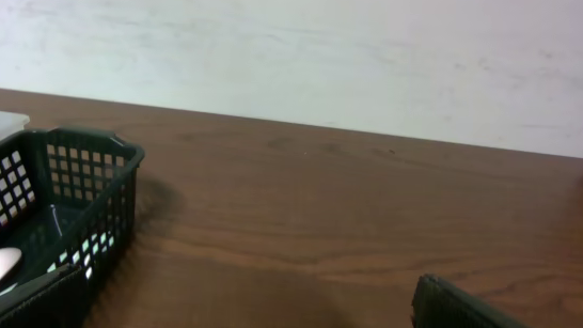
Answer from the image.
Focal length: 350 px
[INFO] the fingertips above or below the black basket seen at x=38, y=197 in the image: Below
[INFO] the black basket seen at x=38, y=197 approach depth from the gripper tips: 0.235 m
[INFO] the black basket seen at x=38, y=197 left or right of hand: Left
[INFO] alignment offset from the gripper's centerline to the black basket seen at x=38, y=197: Left 0.215 m, down 0.099 m
